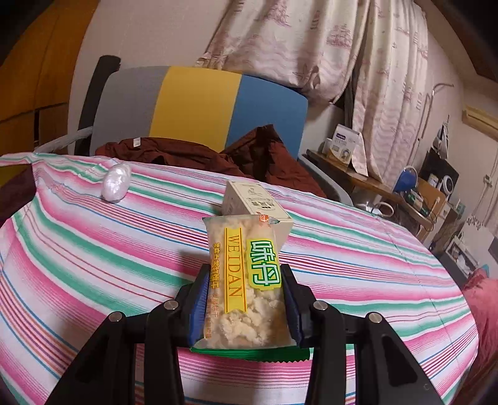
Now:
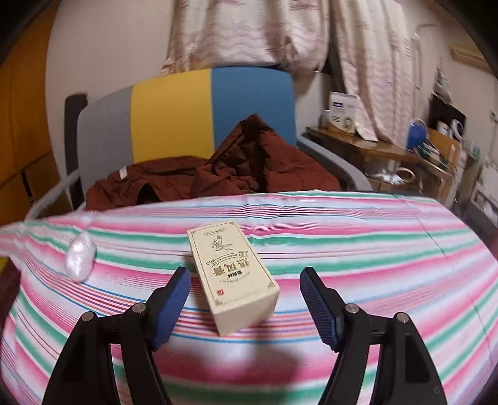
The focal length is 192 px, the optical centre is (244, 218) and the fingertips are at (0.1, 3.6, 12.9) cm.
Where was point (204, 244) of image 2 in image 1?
[242, 189]
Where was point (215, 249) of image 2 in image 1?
[250, 194]
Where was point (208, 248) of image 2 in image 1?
[246, 192]
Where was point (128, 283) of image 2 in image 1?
[160, 211]
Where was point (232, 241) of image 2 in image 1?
[261, 193]
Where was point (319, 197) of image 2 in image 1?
[311, 197]
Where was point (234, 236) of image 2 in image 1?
[262, 191]
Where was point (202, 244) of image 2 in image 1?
[241, 189]
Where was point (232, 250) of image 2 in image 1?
[263, 197]
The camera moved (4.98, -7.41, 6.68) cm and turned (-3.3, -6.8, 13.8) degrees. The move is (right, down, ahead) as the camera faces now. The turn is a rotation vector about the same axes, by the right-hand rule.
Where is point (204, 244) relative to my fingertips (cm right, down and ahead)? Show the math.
Same point in image 1: (242, 189)
Lens distortion: small
With the camera's turn undone = (242, 189) rotated by (3.3, 6.8, -13.8) degrees = (256, 176)
Shift in y = 176 − 244 = -68 px
Pixels from centre = 176 − 218 = -42 px
Depth = (focal length × move down − pixels from centre × move ahead) / shift = (192 × (-7.41) − (-42) × 6.68) / (-68) = (-1422.72 − (-280.56)) / (-68) = -1142.16 / (-68) = 16.8 cm
Right of the camera = (x − centre x) × depth / focal length = (204 − 244) × 16.8 / 192 = -3.5 cm
Down from the camera = (y − centre y) × depth / focal length = (244 − 218) × 16.8 / 192 = 2.3 cm
Offset = (right, down, depth) − fingertips = (-3.5, 2.3, 16.8) − (0.1, 3.6, 12.9) = (-3.6, -1.3, 3.9) cm
Is that point where the fingertips would close? no
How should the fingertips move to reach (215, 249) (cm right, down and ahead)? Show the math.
Same point in image 1: (250, 194)
Lens distortion: small
With the camera's turn undone = (250, 194) rotated by (3.3, 6.8, -13.8) degrees = (266, 179)
Shift in y = 179 − 249 = -70 px
Pixels from centre = 179 − 218 = -39 px
Depth = (focal length × move down − pixels from centre × move ahead) / shift = (192 × (-7.41) − (-39) × 6.68) / (-70) = (-1422.72 − (-260.52)) / (-70) = -1162.2 / (-70) = 16.6 cm
Right of the camera = (x − centre x) × depth / focal length = (215 − 244) × 16.6 / 192 = -2.5 cm
Down from the camera = (y − centre y) × depth / focal length = (249 − 218) × 16.6 / 192 = 2.7 cm
Offset = (right, down, depth) − fingertips = (-2.5, 2.7, 16.6) − (0.1, 3.6, 12.9) = (-2.6, -0.9, 3.7) cm
Is that point where the fingertips would close? no
